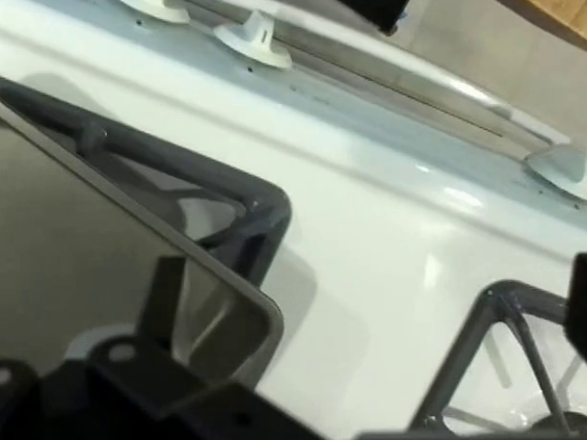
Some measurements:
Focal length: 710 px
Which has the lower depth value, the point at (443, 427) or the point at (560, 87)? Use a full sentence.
The point at (443, 427) and the point at (560, 87) differ in depth, and the closer of them is the point at (443, 427).
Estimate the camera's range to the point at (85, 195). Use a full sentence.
The picture puts the point at (85, 195) at a depth of 398 mm.
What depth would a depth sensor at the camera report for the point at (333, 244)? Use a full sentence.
The picture puts the point at (333, 244) at a depth of 459 mm.
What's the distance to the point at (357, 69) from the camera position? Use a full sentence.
The z-distance from the camera to the point at (357, 69) is 573 mm.
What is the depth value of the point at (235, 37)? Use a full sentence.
The estimated depth of the point at (235, 37) from the camera is 464 mm.
